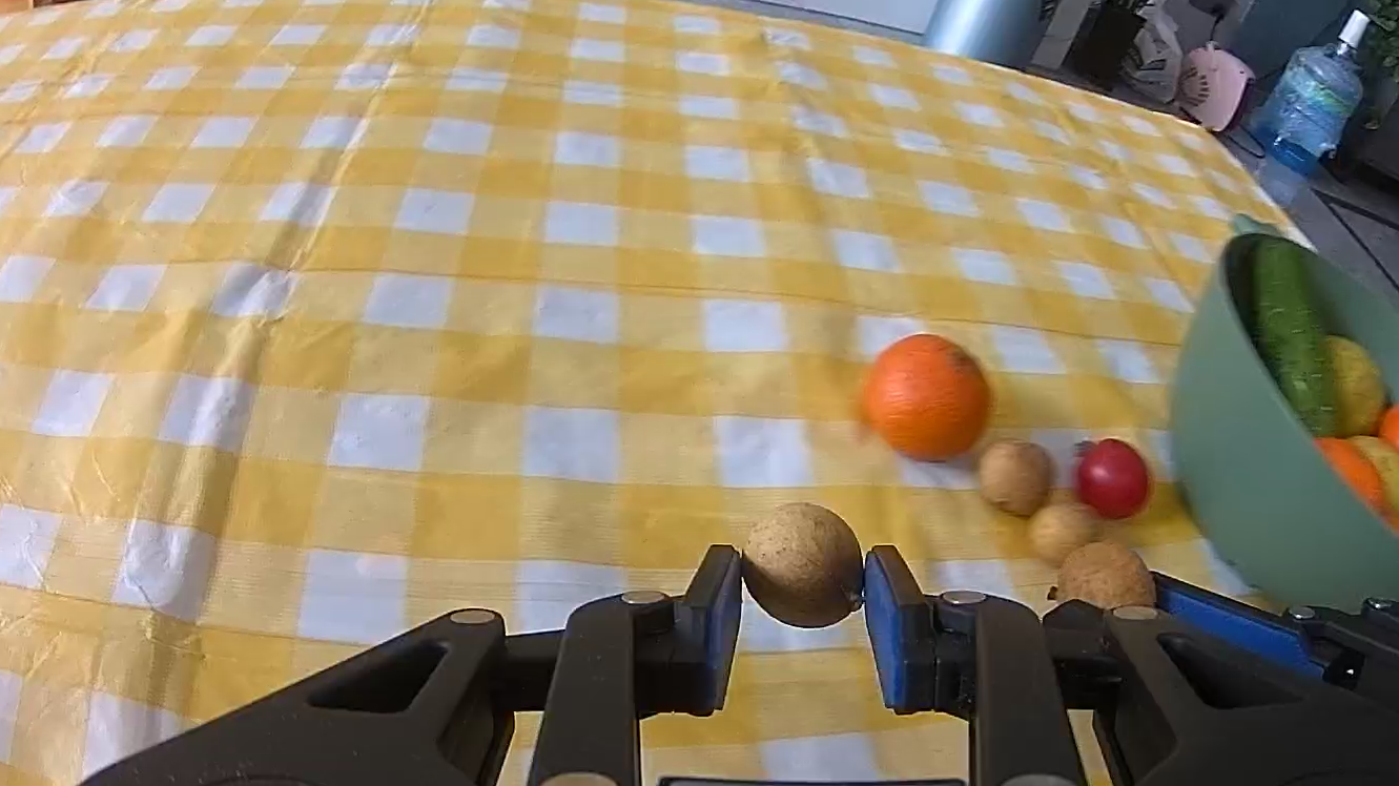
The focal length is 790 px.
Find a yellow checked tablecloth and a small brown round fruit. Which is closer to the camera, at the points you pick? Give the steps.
Yellow checked tablecloth: at (388, 309), depth ~ 25.1 cm
Small brown round fruit: at (803, 561), depth ~ 14.4 cm
Depths: 14.4 < 25.1
Closer to the camera: small brown round fruit
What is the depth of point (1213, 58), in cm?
194.2
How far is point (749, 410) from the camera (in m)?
0.270
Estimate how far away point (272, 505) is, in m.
0.189
